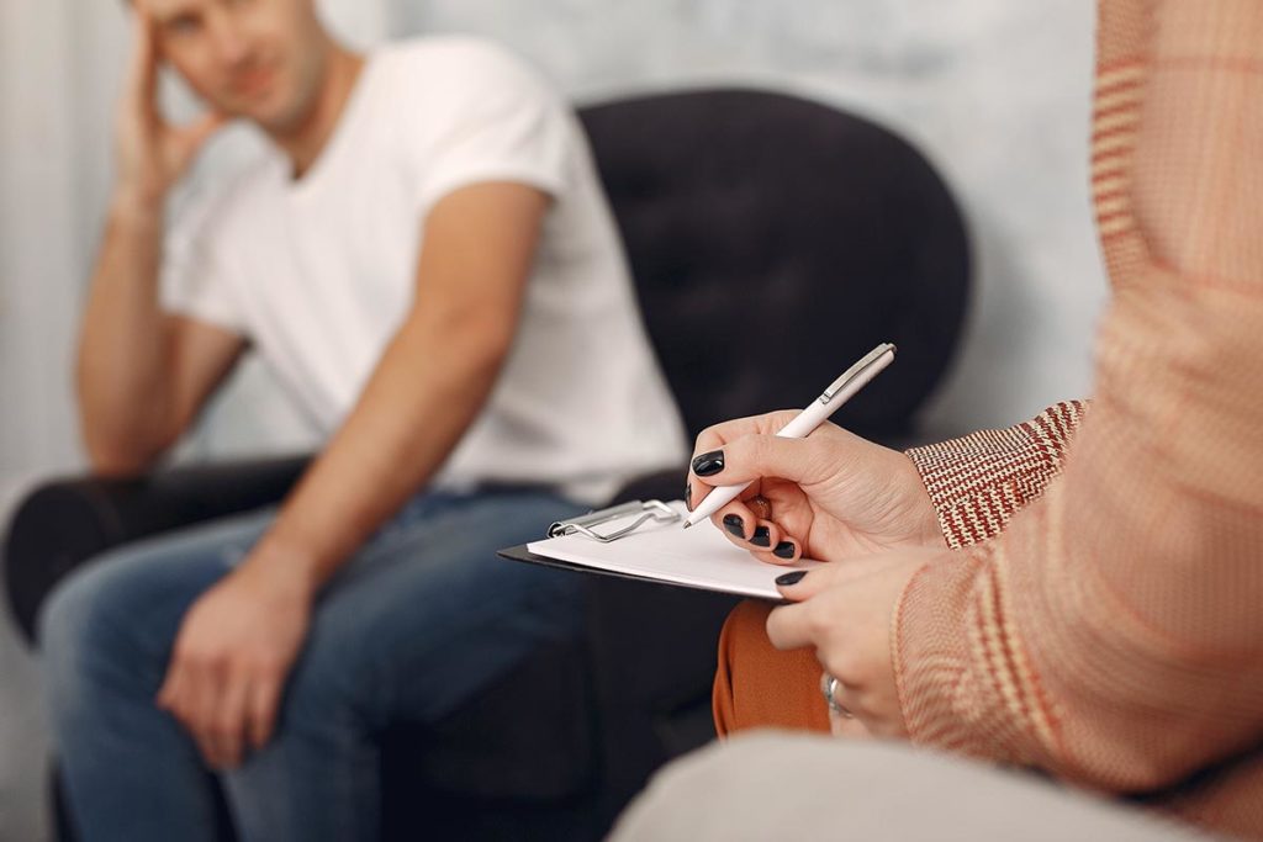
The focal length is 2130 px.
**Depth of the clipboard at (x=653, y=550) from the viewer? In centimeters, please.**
115.3cm

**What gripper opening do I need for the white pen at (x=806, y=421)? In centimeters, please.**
1.2cm

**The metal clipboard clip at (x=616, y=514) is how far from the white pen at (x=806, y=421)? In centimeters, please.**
13.6cm

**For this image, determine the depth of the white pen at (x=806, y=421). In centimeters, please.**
117.6cm

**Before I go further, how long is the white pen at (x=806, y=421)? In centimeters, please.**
15.1cm

